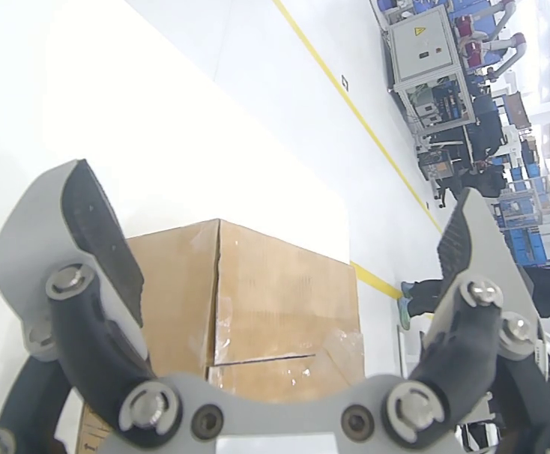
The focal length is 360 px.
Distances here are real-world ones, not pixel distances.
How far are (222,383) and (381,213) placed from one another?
3.337 meters

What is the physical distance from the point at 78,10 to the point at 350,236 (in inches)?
97.92

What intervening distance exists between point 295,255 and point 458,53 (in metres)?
4.966

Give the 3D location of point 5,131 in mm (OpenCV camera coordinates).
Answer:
(-259, -90, 337)

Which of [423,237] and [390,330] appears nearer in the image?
[390,330]

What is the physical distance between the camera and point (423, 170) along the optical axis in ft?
18.309

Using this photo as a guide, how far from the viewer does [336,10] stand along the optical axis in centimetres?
330.9

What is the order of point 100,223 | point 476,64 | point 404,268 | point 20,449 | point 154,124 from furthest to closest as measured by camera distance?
point 476,64, point 404,268, point 154,124, point 100,223, point 20,449

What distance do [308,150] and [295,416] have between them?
233.6 cm

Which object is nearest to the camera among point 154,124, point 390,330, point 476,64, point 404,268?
point 154,124

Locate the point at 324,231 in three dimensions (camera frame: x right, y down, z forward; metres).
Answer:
(0.119, 0.011, 0.877)

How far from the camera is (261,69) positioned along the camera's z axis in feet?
6.440

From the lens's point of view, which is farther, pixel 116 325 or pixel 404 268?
pixel 404 268

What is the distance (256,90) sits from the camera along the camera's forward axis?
1895 millimetres

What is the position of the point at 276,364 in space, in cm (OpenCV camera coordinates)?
(0.2, 13.2, 36.9)

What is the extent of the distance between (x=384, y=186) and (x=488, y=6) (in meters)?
3.347

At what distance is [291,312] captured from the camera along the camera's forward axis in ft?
1.317

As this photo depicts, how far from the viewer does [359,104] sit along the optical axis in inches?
133.18

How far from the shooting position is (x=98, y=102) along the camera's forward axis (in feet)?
1.381

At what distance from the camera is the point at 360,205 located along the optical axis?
9.826 ft

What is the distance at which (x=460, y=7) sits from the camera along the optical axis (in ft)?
15.115

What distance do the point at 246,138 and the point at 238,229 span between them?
1.189ft

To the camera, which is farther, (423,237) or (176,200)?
(423,237)
